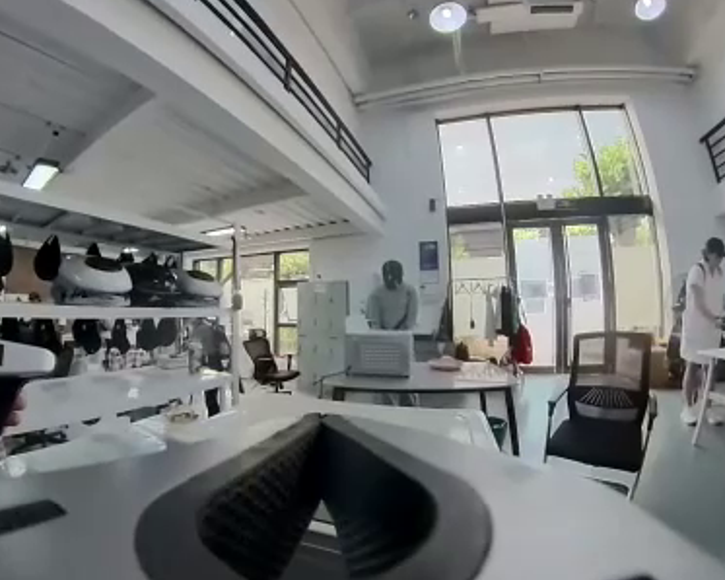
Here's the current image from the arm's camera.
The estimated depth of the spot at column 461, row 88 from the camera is 14.6 ft.
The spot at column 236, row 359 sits 6.0 ft from the camera.
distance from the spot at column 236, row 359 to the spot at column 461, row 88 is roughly 17.8 ft
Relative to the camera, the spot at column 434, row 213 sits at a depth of 15.8 ft.
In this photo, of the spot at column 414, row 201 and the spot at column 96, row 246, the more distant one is the spot at column 414, row 201.
